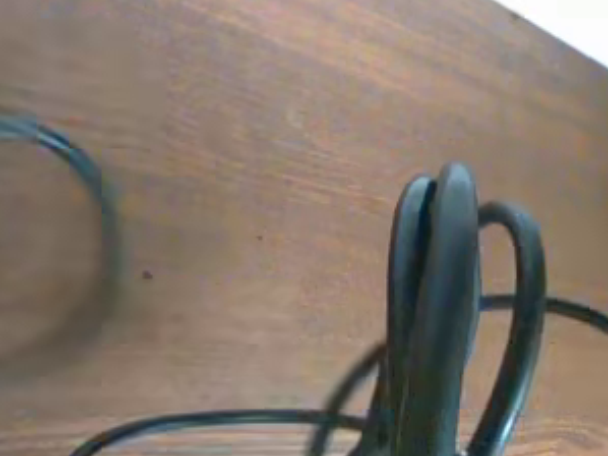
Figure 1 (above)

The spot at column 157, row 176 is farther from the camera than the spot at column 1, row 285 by 5.7 cm.
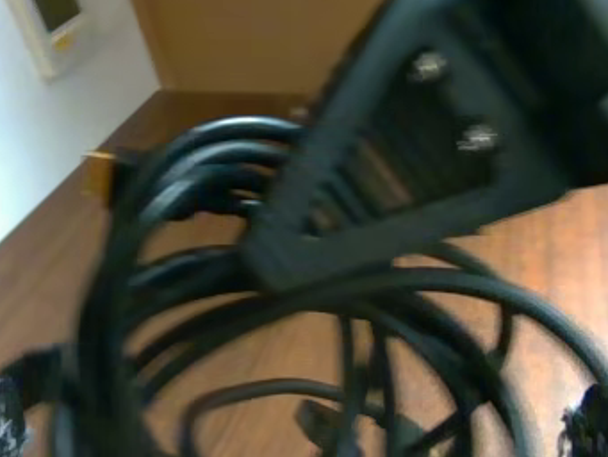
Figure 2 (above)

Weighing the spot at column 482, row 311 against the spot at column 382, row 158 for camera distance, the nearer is the spot at column 382, row 158.
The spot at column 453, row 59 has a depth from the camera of 13.8 cm.
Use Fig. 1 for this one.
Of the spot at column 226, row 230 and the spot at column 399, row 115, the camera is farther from the spot at column 399, row 115.
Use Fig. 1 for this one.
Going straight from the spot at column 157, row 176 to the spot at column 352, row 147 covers 14.2 cm.
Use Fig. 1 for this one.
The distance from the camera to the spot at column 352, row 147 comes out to 45.5 cm.
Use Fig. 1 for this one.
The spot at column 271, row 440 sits 35.7 cm from the camera.
